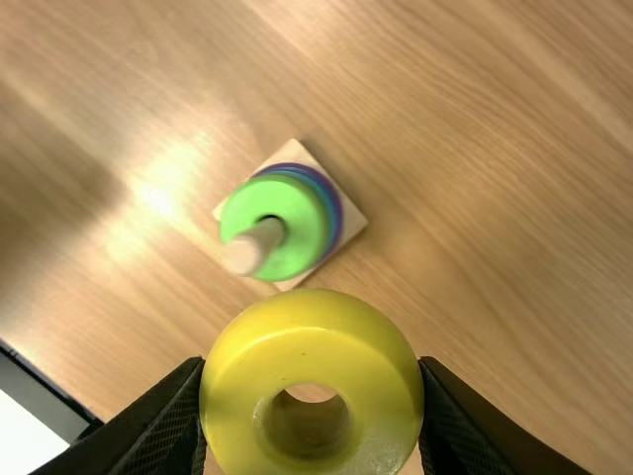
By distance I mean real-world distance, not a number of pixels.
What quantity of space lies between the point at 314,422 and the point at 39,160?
1.055ft

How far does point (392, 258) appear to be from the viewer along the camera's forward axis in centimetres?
30.7

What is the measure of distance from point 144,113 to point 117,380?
8.83 inches

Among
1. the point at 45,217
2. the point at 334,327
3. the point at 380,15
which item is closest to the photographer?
the point at 334,327

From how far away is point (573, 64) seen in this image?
0.285 m

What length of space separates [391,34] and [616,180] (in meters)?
0.208

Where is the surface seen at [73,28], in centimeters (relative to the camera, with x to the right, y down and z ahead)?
(-18.1, -16.2, 29.0)

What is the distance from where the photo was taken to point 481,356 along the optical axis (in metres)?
0.316

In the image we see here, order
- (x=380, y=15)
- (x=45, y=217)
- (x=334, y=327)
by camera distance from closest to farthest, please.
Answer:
(x=334, y=327), (x=380, y=15), (x=45, y=217)

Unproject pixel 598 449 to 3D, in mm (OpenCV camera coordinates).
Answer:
(247, 180, 325)

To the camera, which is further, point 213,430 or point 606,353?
point 606,353

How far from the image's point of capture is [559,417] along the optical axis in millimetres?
322

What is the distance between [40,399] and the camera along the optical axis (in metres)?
0.351

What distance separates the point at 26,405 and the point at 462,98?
1.484ft

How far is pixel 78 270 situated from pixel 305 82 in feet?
0.781

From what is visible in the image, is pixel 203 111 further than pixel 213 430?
Yes

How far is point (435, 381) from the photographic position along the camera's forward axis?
0.079 m

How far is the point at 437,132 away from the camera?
0.964 ft

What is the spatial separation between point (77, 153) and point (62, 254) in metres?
0.084

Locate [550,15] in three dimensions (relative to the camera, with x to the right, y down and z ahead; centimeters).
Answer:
(17.8, -16.6, 28.1)

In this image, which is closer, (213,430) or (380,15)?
(213,430)

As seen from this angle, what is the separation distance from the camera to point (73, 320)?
1.050 ft

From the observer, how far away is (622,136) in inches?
11.45
